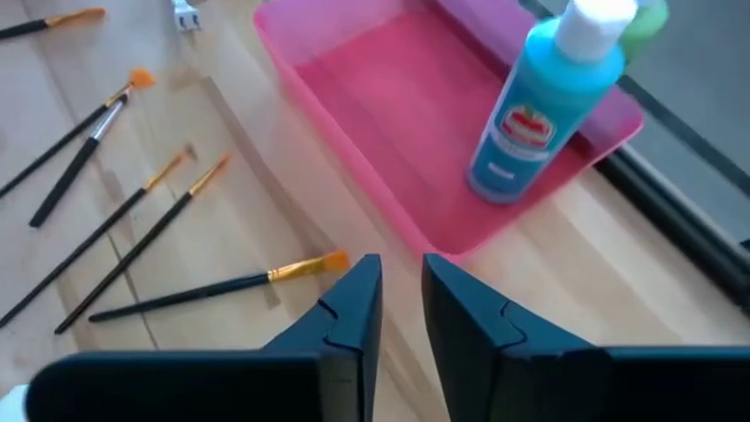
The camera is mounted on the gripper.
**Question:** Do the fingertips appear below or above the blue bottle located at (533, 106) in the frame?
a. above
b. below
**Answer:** b. below

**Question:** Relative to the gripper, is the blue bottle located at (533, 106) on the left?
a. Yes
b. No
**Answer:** b. No

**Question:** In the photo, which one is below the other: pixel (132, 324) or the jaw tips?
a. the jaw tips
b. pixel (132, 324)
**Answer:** b. pixel (132, 324)

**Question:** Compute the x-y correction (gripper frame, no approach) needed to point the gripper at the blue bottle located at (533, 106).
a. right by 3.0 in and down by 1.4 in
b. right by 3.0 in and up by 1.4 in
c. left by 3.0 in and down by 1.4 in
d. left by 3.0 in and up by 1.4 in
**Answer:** b. right by 3.0 in and up by 1.4 in

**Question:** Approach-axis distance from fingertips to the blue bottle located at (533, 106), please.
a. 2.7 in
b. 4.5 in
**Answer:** b. 4.5 in

